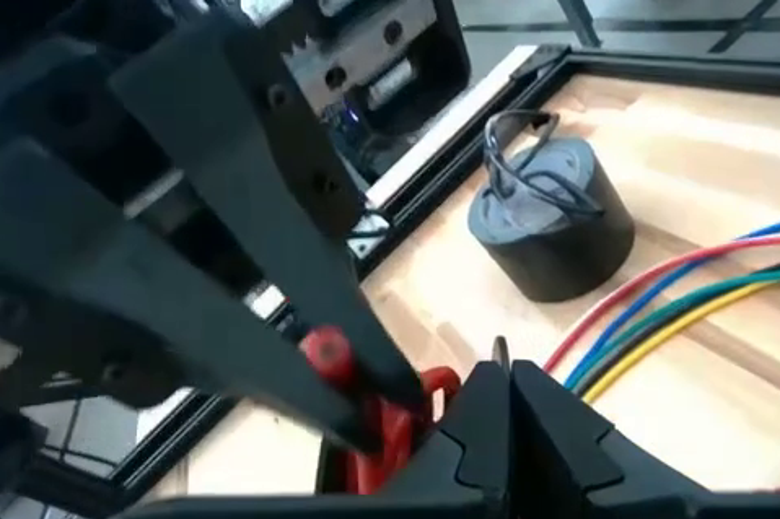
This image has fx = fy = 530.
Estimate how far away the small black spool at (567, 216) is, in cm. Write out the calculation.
Real size ≈ 9.8 cm
Edges: (499, 264), (612, 186)
Size in the image = sqrt((612 - 499)^2 + (264 - 186)^2) = 137 px
Distance from the camera = focal length * real size / size in the image = 530 * 9.8 / 137 = 37.9 cm
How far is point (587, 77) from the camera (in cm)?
59.5
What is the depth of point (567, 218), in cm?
34.2
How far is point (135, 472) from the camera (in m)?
0.60
